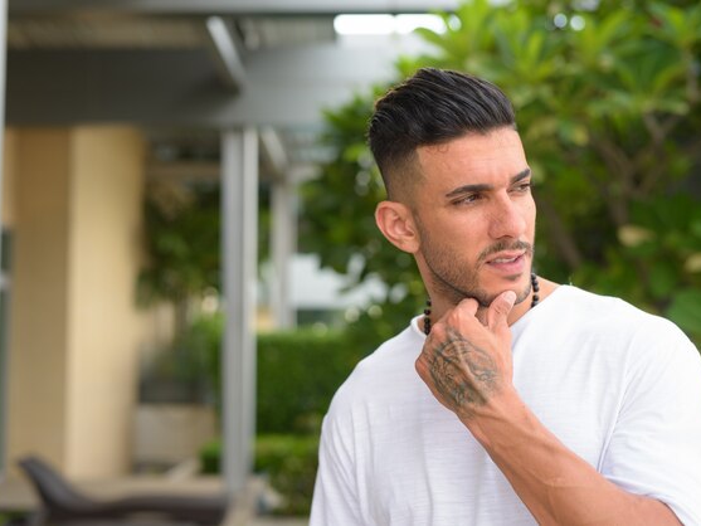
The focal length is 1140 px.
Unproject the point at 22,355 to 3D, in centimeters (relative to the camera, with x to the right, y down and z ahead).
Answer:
(-316, 89, 1096)

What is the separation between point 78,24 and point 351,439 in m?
7.04

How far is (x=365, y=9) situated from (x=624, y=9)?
6.71 feet

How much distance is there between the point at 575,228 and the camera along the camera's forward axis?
4.64m

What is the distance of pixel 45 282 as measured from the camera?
1099 centimetres

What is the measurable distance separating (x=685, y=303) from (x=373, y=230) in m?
2.13

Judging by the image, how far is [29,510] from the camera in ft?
29.5

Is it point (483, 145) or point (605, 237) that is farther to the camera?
point (605, 237)

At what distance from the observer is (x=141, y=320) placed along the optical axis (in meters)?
14.4

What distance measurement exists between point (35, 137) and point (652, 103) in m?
8.75

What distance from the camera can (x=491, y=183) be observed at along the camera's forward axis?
1.40 meters

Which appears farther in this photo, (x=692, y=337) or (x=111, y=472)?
(x=111, y=472)

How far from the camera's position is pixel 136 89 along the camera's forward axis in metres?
7.65

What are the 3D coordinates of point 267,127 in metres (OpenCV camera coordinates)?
(-0.58, -0.94, 7.96)

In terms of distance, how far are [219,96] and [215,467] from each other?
16.7 feet

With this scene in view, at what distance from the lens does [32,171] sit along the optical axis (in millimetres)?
10969

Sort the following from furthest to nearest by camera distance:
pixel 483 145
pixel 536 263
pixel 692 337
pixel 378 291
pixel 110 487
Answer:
pixel 378 291, pixel 110 487, pixel 536 263, pixel 692 337, pixel 483 145

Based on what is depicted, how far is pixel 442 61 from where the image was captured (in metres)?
3.66

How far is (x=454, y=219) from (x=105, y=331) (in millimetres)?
11329

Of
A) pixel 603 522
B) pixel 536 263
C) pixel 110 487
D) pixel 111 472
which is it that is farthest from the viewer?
pixel 111 472

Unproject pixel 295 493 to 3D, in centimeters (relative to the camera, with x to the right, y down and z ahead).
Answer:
(-45, 186, 919)

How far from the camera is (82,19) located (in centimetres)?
572

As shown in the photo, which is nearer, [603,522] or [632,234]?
[603,522]
